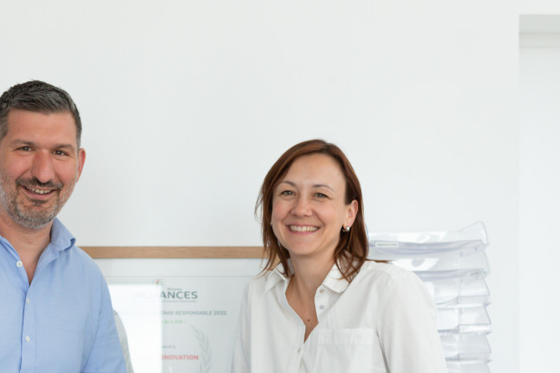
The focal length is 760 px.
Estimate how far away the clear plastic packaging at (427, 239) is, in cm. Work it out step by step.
Edges: (368, 248), (486, 235)
True span ≈ 34.8 cm
Span in pixels = sqrt((486 - 368)^2 + (248 - 235)^2) = 119 px
Depth = focal length * true span / span in pixels = 760 * 34.8 / 119 = 222.3 cm
